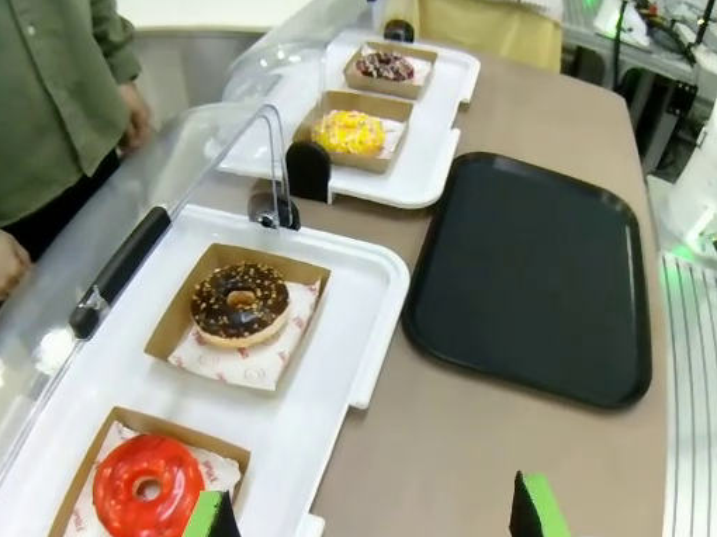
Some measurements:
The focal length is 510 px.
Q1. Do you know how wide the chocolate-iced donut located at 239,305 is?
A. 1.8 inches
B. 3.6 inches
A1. B.

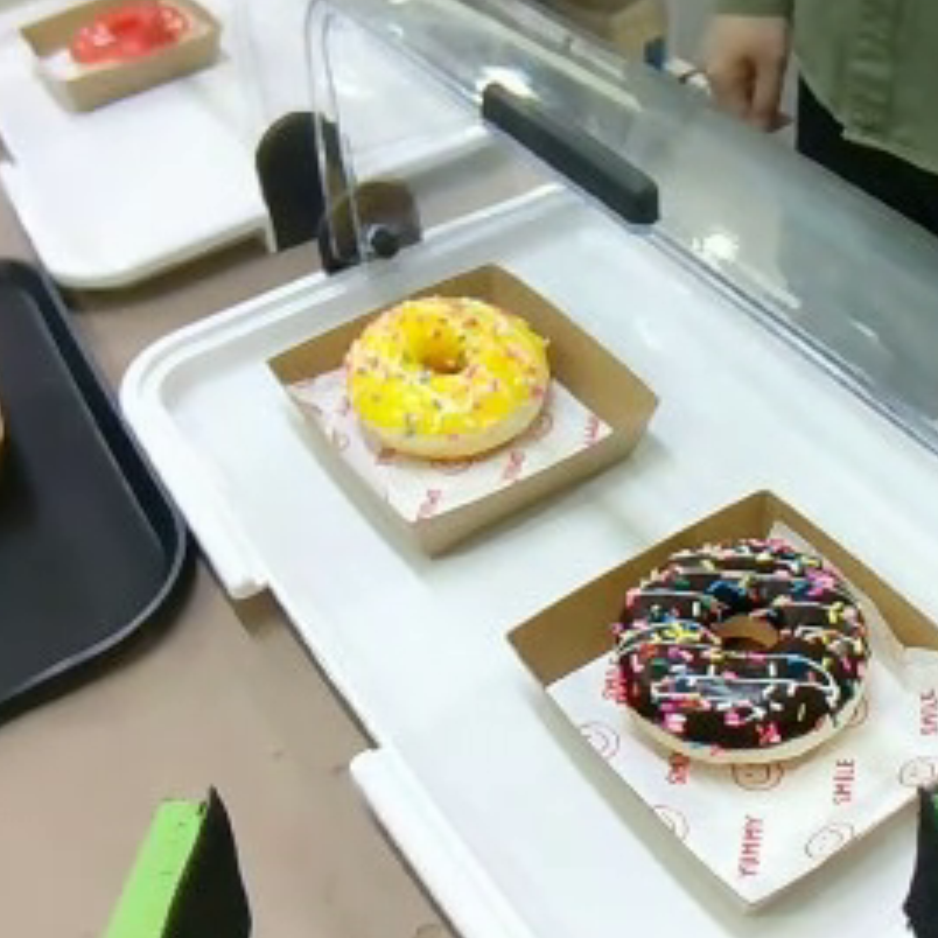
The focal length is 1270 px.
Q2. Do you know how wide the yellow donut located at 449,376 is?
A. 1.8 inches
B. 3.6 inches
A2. B.

